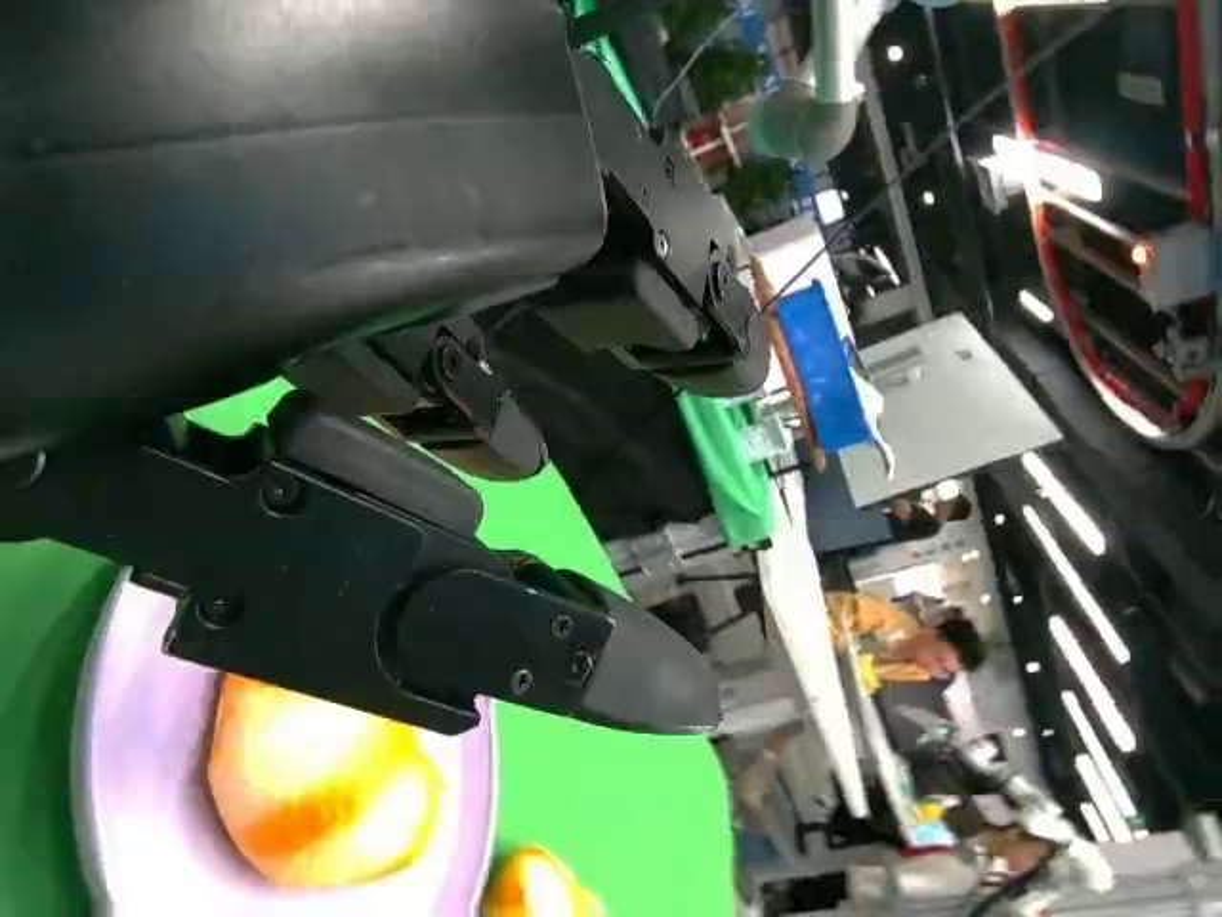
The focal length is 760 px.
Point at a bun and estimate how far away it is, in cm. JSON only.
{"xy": [316, 774], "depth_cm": 22.5}
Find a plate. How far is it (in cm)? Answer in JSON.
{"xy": [115, 765], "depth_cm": 20.0}
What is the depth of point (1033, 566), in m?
5.099
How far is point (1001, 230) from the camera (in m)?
5.517
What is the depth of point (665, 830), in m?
0.570
